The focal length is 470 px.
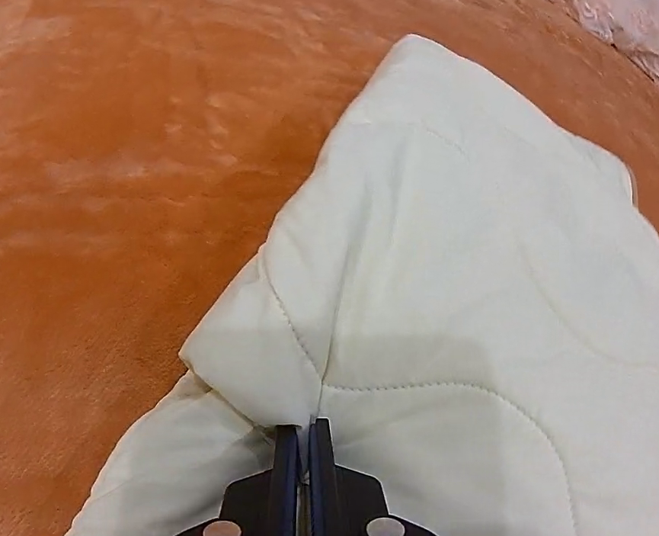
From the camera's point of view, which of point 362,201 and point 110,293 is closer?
point 110,293

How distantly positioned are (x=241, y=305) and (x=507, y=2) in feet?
2.33

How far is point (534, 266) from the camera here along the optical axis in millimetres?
177

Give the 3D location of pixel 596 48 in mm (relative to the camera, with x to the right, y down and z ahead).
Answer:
(510, -434, 730)

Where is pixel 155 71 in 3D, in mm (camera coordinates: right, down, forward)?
(-80, -95, 200)

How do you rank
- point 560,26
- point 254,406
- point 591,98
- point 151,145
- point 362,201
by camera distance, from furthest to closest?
point 560,26
point 591,98
point 151,145
point 362,201
point 254,406

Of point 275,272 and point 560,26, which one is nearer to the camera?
point 275,272

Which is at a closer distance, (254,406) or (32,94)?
(254,406)

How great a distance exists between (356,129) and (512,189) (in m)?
0.07

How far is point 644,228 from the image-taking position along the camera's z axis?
0.749 ft

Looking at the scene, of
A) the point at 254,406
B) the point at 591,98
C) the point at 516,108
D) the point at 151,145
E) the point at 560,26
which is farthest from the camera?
the point at 560,26

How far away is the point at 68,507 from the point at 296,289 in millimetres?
84

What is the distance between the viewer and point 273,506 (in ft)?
0.26

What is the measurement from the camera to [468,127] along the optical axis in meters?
0.20

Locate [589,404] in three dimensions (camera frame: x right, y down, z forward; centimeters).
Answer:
(9.9, 4.9, 15.4)

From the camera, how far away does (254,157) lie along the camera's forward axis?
0.617ft

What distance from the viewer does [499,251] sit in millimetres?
171

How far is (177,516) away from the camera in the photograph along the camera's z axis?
8.9 cm

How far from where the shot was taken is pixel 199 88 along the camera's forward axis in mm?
202

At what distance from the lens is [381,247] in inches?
5.82

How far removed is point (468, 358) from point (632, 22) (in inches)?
45.22

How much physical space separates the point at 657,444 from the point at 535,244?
4.17 inches
